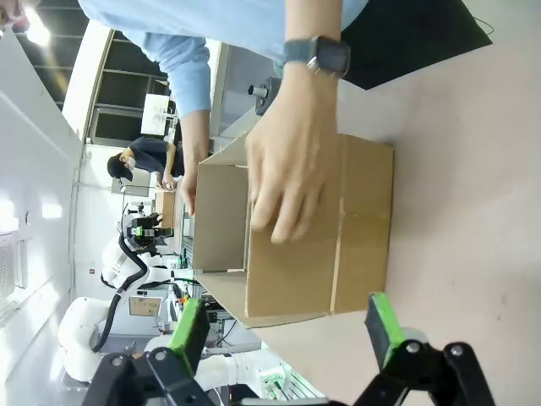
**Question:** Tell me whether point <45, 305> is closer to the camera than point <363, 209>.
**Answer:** No.

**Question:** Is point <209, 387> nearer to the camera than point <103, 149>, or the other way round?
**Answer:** Point <209, 387>.

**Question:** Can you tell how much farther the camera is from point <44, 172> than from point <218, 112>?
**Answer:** 4.7 ft.

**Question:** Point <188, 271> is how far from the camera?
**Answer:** 8.5 ft.

